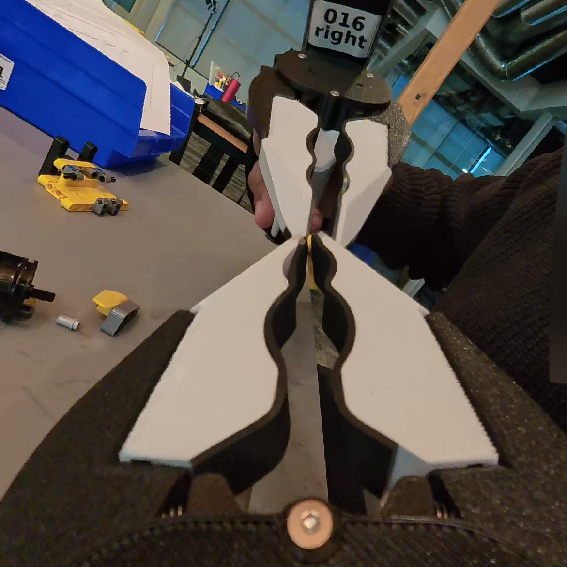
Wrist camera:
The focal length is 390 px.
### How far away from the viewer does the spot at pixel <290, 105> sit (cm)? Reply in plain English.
From where the picture was taken, the spot at pixel <290, 105> is about 20.6 centimeters away.

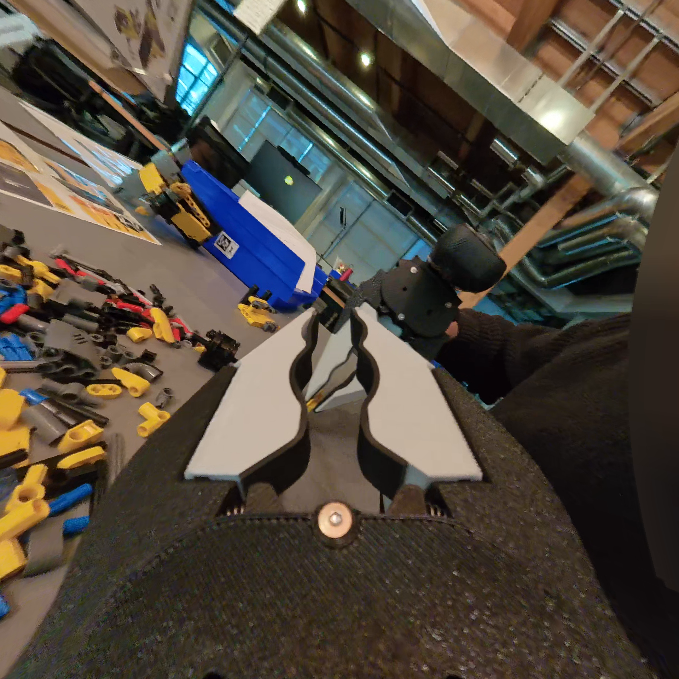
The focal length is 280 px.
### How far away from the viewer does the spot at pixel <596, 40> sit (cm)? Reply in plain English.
From where the picture was taken, the spot at pixel <596, 40> is about 197.9 centimeters away.

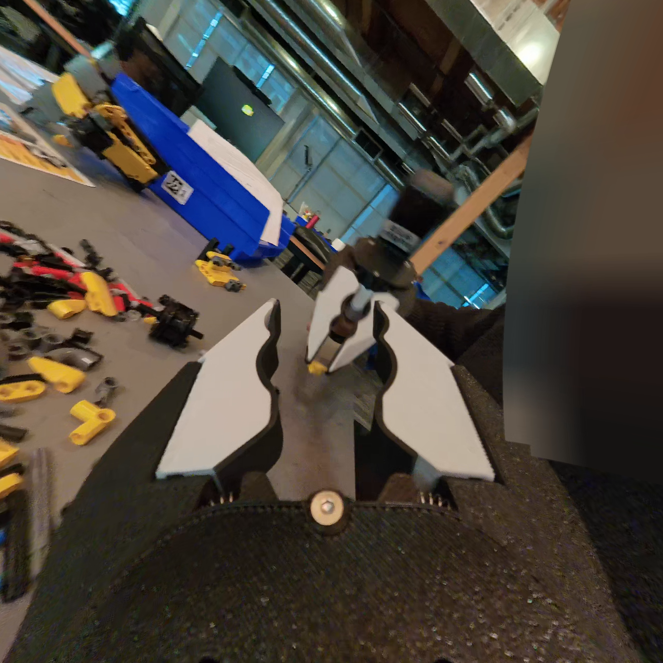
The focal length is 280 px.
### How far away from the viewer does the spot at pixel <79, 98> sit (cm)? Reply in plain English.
From where the picture was taken, the spot at pixel <79, 98> is about 29.0 centimeters away.

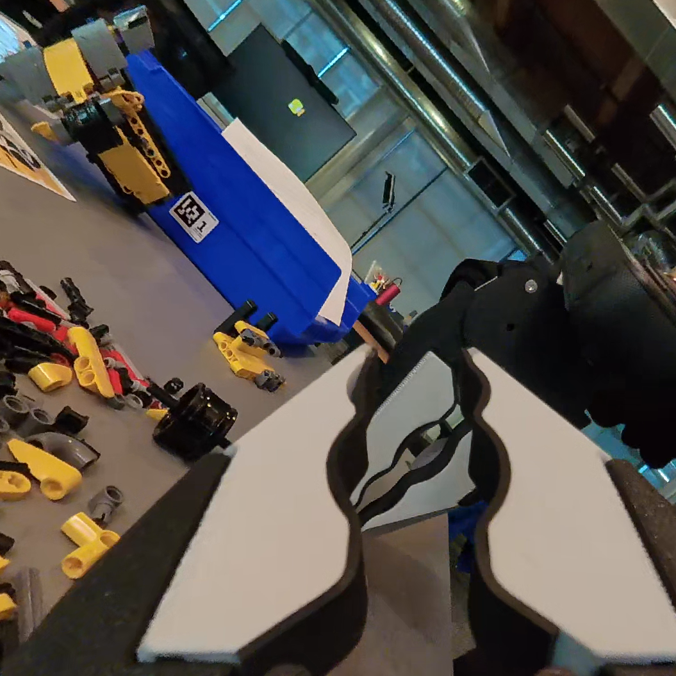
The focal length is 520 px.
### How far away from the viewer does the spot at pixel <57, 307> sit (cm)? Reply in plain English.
From where the picture was taken, the spot at pixel <57, 307> is about 25.9 centimeters away.

